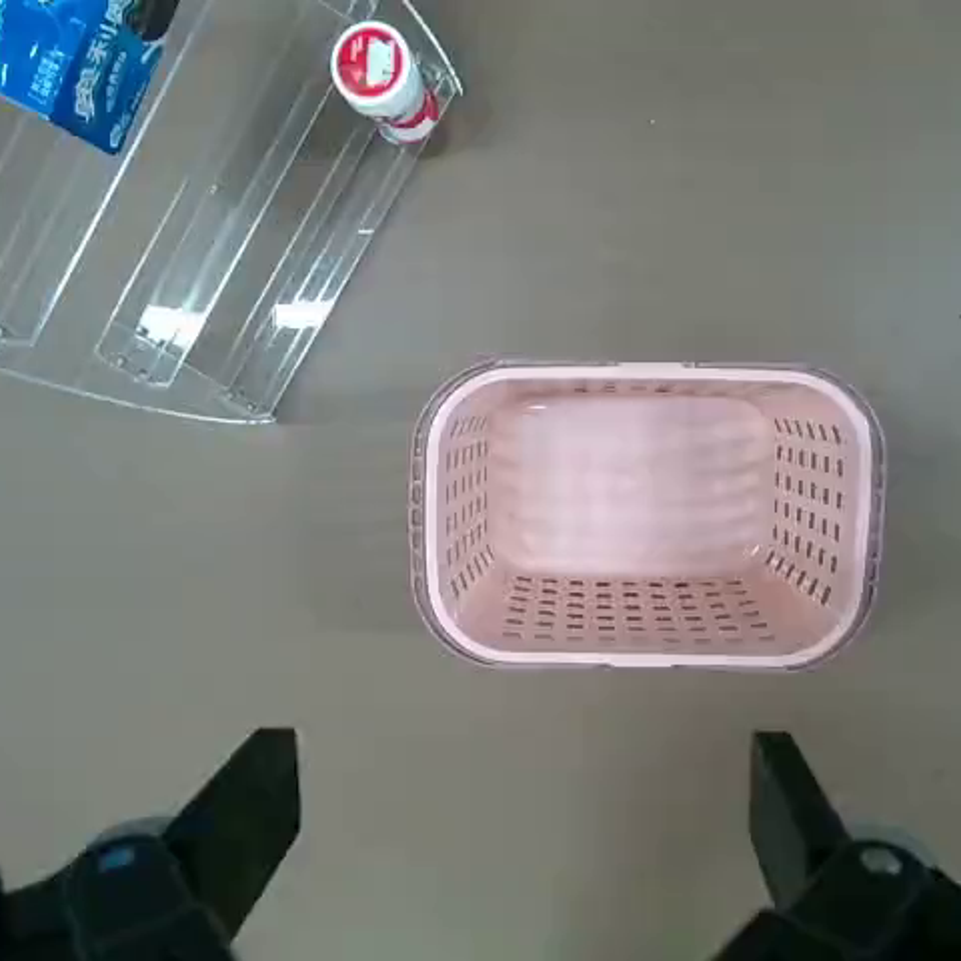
Operator: Operator question: how far should I jog the arm left/right and up/down to center on the blue packet at (75, 61)?
[a] right 0.24 metres and up 0.23 metres
[b] left 0.24 metres and down 0.23 metres
[c] right 0.24 metres and down 0.23 metres
[d] left 0.24 metres and up 0.23 metres
Robot: [d] left 0.24 metres and up 0.23 metres
Operator: Robot, how far forward along the approach axis is the blue packet at (75, 61) from your fingertips?
[a] 0.52 metres
[b] 0.25 metres
Robot: [b] 0.25 metres
